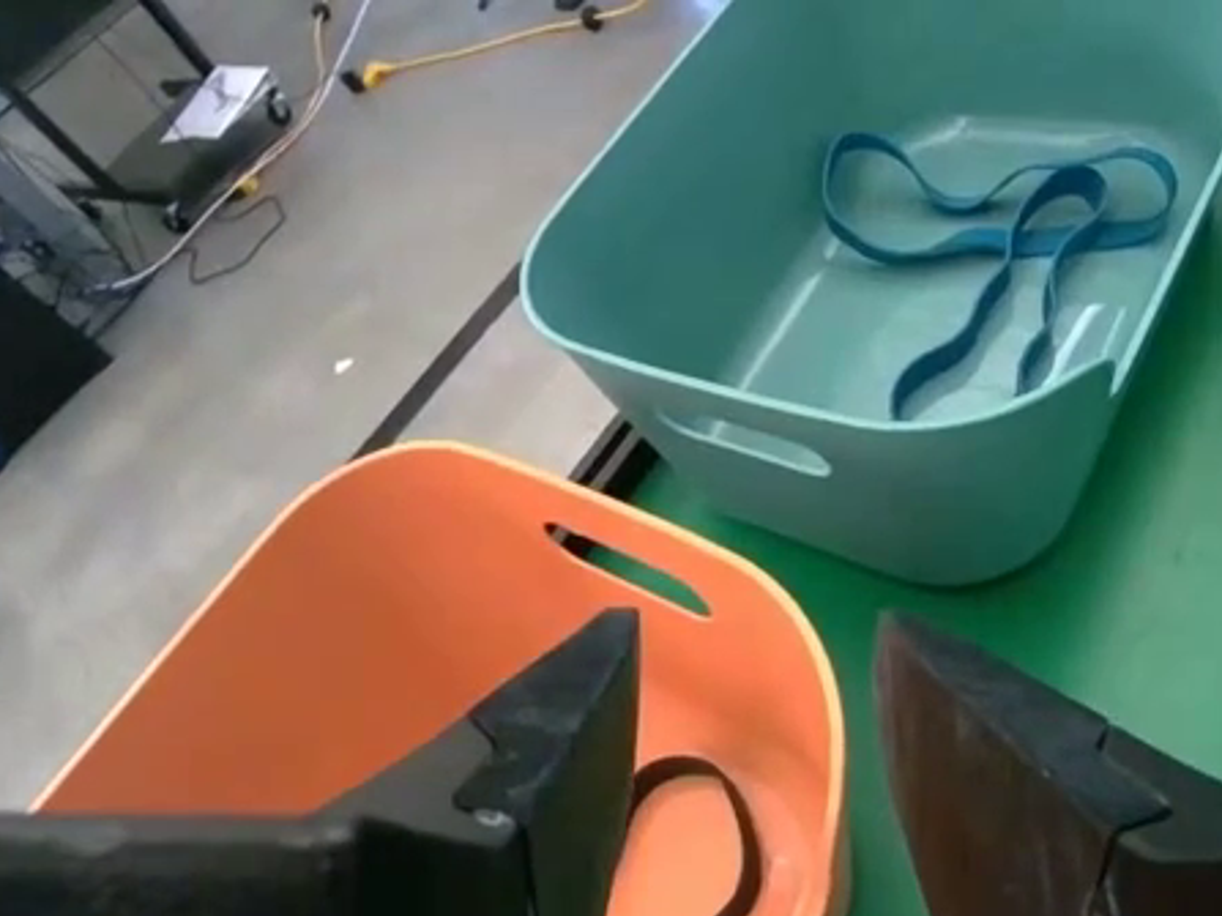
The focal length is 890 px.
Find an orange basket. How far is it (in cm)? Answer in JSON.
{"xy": [315, 674], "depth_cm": 28.3}
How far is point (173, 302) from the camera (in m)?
2.36
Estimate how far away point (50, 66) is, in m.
2.56
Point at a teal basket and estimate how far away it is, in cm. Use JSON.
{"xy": [739, 329], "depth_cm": 39.1}
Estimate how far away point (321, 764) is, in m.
0.29
